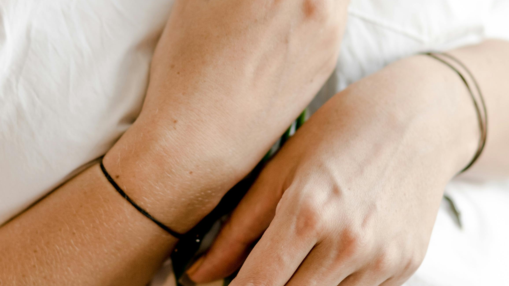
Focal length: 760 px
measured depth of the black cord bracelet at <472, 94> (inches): 14.3
